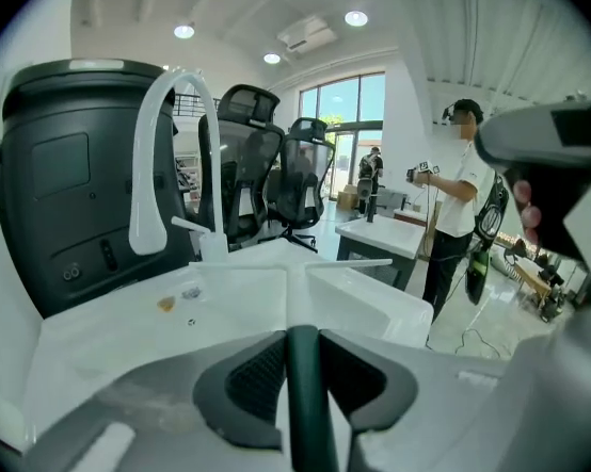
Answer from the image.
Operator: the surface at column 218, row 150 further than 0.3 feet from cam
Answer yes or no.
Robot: Yes.
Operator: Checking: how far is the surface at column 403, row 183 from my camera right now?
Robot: 12.1 feet.
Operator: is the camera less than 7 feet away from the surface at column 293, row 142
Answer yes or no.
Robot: Yes.
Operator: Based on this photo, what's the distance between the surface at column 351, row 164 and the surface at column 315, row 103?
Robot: 8.6 feet.
